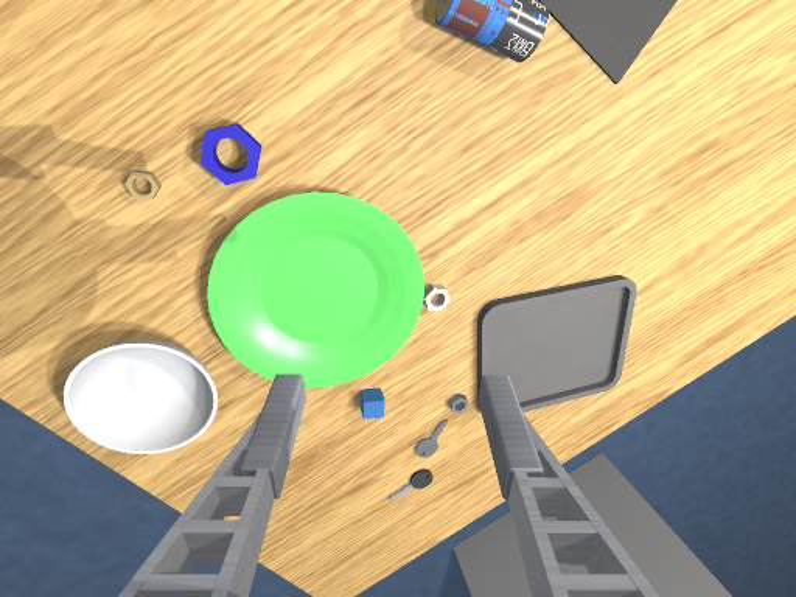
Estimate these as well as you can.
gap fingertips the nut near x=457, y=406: 305 millimeters
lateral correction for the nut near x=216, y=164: left 108 millimeters
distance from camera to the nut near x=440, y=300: 350 millimeters
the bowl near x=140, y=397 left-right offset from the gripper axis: left 195 millimeters
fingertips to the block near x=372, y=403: left 19 millimeters, down 172 millimeters, forward 180 millimeters
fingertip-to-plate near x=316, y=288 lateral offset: left 59 millimeters
